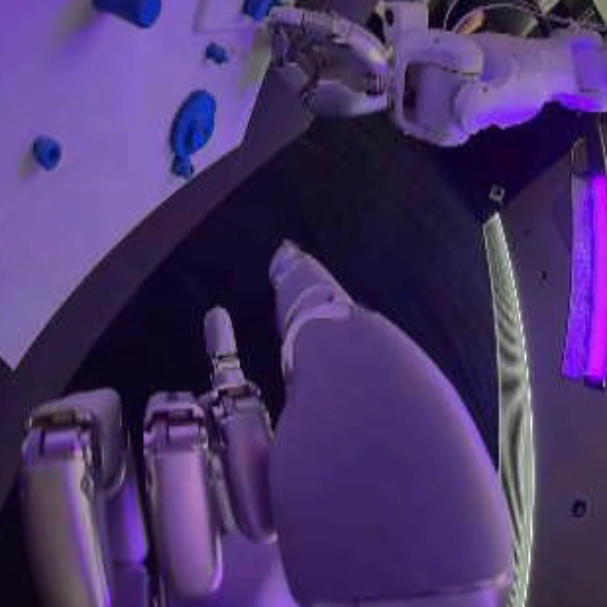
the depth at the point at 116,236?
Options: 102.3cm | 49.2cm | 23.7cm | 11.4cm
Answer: 23.7cm
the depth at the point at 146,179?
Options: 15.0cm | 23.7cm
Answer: 23.7cm
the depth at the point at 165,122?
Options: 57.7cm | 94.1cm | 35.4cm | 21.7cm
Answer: 21.7cm
